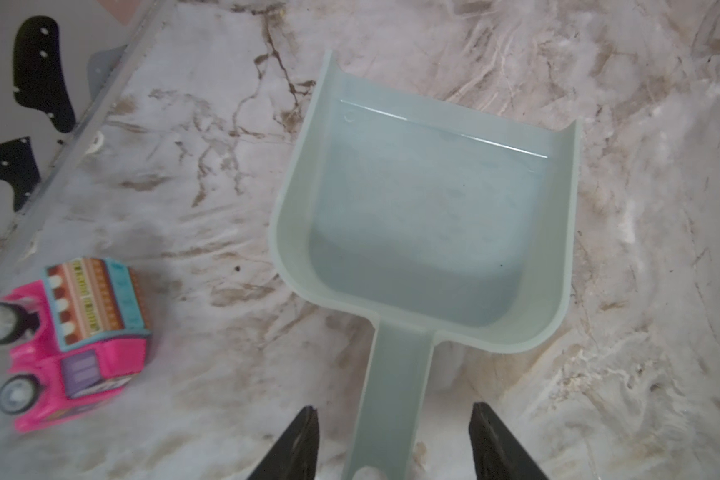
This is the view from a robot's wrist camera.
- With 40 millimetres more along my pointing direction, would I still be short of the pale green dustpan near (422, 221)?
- yes
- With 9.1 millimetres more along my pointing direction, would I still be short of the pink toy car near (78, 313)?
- yes
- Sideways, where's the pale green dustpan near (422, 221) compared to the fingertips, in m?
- right by 0.015 metres
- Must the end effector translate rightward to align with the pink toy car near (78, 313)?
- no
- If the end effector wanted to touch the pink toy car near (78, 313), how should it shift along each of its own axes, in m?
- left by 0.108 metres, up by 0.030 metres, forward by 0.019 metres
